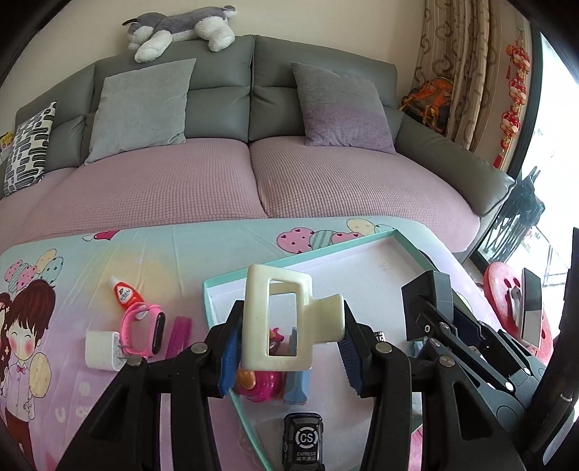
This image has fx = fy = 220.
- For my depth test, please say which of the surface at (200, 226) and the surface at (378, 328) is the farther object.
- the surface at (200, 226)
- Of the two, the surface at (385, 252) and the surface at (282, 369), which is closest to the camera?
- the surface at (282, 369)
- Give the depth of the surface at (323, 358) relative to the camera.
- 7.9 inches
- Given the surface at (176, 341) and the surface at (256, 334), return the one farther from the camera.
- the surface at (176, 341)
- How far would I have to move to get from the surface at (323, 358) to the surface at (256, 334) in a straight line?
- 5.4 inches
